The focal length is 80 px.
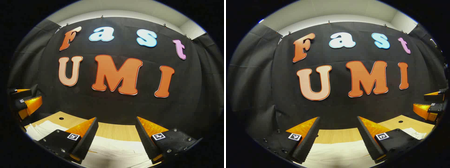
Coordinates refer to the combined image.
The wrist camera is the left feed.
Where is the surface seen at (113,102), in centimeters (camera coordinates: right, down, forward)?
(0.9, 16.9, 57.7)

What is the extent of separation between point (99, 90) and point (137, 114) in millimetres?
411

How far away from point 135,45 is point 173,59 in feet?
1.275

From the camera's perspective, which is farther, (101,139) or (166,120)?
(166,120)

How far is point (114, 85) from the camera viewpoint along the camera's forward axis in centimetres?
53.8

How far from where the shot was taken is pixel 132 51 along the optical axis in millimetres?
506

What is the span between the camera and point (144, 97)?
1.806 feet

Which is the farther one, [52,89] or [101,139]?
[52,89]

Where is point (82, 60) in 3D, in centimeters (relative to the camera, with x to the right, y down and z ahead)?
(-23.7, -21.6, 54.4)

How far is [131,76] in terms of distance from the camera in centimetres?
51.9

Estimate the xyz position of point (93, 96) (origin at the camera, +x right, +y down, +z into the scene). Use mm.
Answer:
(-150, 115, 581)

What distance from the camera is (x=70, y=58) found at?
1.769 ft

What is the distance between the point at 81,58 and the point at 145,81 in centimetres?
53.1

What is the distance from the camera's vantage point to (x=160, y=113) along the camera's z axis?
57.0 cm

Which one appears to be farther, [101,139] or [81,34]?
[81,34]

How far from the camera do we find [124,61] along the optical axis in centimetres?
51.5

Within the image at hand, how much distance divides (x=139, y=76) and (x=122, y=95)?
204 mm

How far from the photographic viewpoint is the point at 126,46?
19.91 inches

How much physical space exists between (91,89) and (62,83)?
30.2 cm

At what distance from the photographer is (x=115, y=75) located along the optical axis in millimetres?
524

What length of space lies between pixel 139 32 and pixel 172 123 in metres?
1.147
